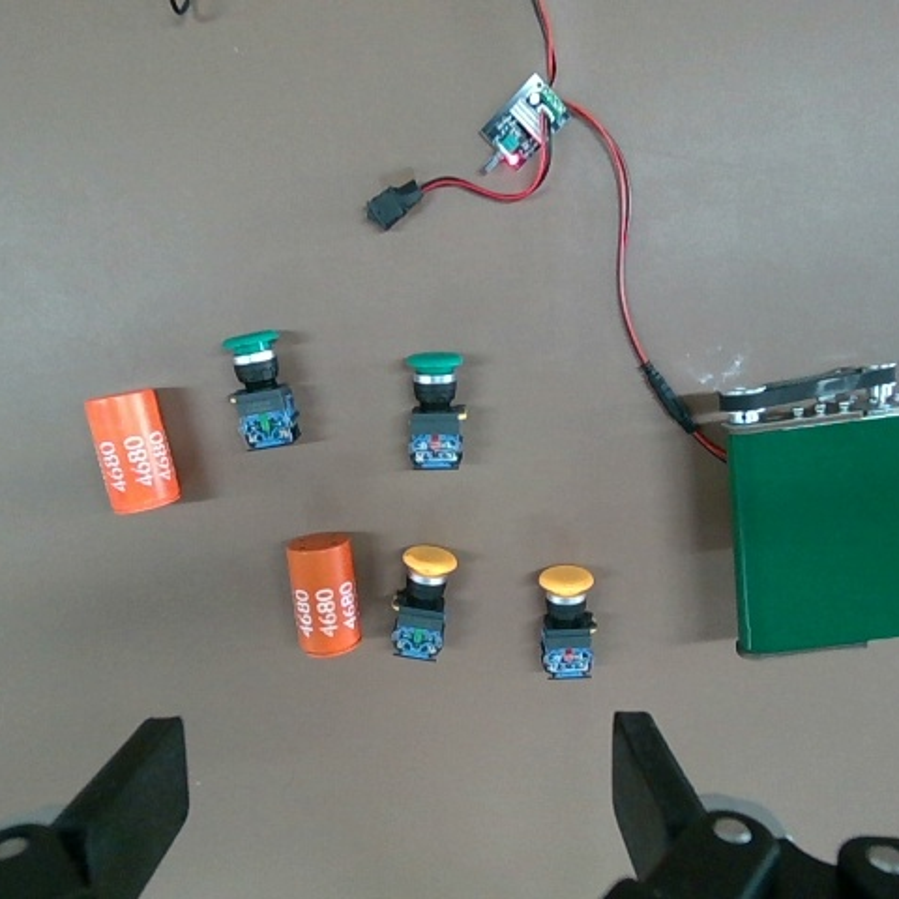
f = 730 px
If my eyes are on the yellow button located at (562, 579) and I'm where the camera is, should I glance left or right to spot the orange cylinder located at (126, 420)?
Left.

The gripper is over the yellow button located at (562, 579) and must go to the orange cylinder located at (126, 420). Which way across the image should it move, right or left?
Left.

